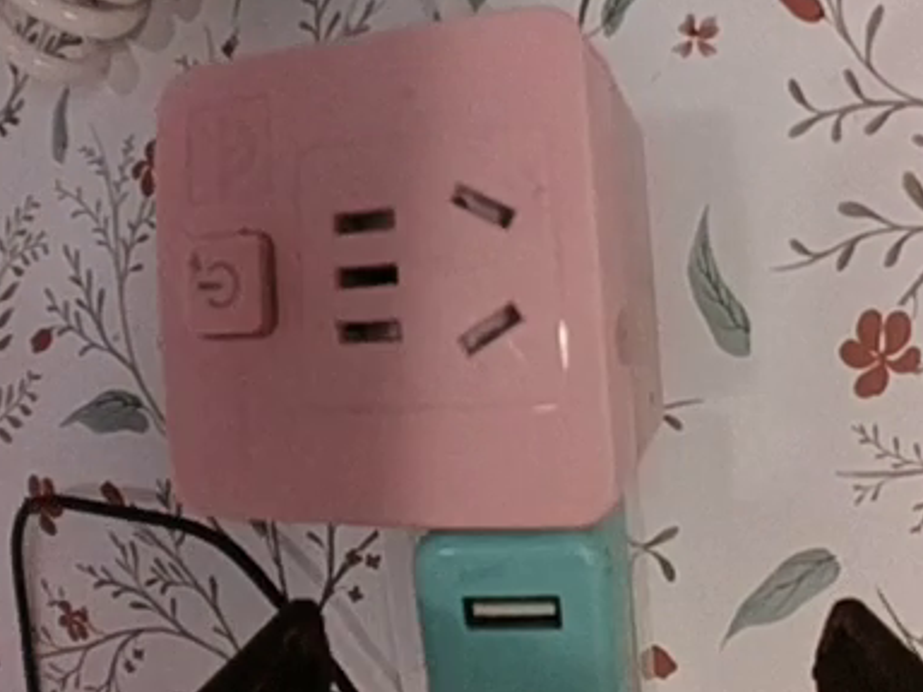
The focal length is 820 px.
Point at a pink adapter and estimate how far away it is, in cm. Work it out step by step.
Location: (405, 284)
Endpoints: (389, 33), (422, 527)
Span in pixels = sqrt((422 - 389)**2 + (527 - 33)**2) = 495 px
Real span ~ 5.8 cm
Depth = focal length * real span / span in pixels = 820 * 5.8 / 495 = 9.6 cm
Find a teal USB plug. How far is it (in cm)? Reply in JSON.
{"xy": [522, 611], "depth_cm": 9.1}
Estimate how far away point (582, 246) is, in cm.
8.8
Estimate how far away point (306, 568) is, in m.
0.182
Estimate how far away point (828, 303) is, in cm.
17.1
